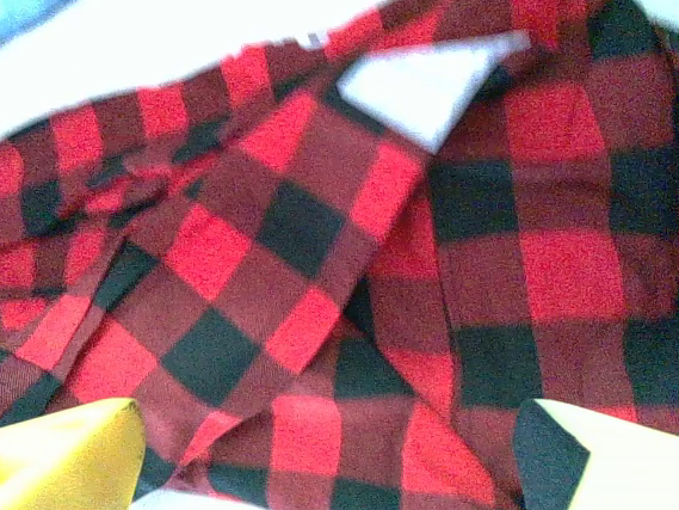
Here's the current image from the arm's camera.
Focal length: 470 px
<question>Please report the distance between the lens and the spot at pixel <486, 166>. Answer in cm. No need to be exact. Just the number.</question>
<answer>22</answer>
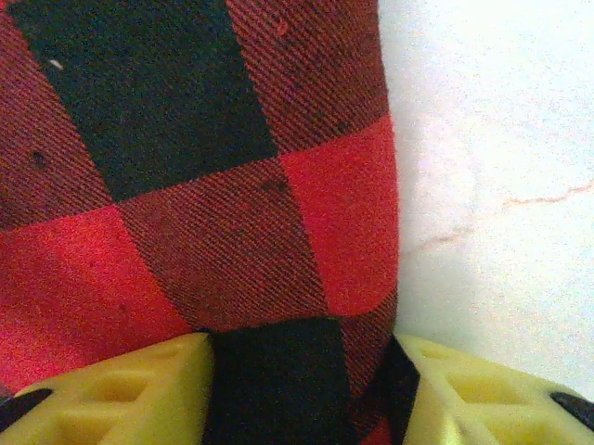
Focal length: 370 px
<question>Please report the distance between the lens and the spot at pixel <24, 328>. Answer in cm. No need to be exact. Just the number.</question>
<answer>9</answer>
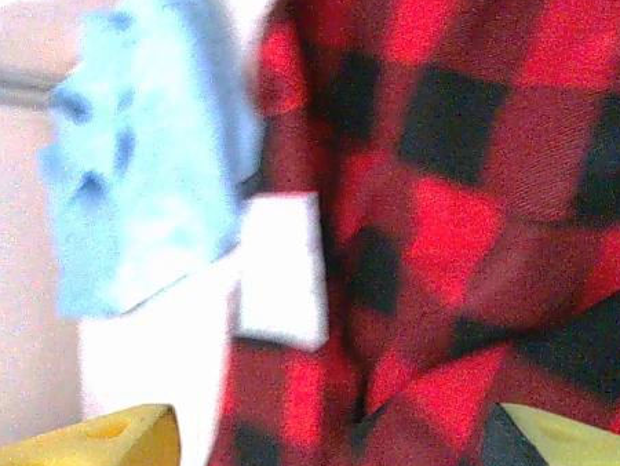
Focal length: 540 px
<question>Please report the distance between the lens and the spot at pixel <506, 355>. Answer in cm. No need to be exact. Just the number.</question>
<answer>18</answer>
